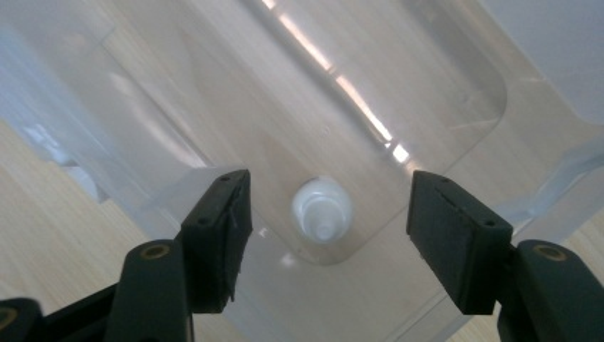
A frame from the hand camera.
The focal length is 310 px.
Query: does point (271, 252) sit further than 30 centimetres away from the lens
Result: no
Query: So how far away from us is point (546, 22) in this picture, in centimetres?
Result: Depth: 19.6 centimetres.
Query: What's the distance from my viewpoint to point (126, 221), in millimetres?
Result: Estimated at 207 millimetres.
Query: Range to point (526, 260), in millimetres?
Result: 64 millimetres from the camera.
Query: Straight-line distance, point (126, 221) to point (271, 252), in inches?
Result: They're about 3.9 inches apart.
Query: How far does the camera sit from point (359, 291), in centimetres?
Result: About 20.9 centimetres.
